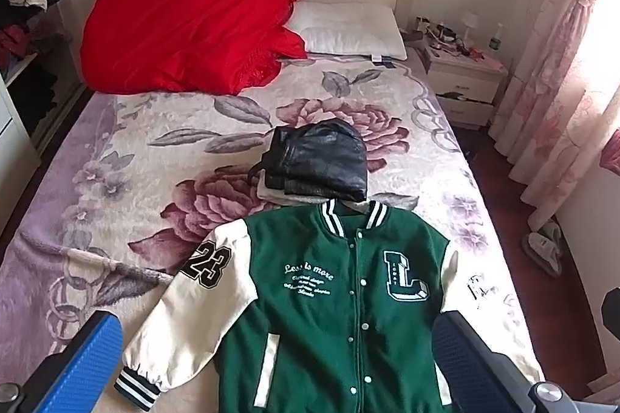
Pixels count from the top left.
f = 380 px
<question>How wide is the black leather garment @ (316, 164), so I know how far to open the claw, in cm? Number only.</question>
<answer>22.6</answer>
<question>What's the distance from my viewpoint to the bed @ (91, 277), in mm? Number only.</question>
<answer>683</answer>
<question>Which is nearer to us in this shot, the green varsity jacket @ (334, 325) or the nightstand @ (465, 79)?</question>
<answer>green varsity jacket</answer>
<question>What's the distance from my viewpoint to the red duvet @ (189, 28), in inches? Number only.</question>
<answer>43.3</answer>
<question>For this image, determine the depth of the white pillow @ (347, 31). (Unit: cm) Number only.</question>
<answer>132.9</answer>
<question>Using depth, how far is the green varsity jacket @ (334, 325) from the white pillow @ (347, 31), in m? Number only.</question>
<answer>1.117</answer>
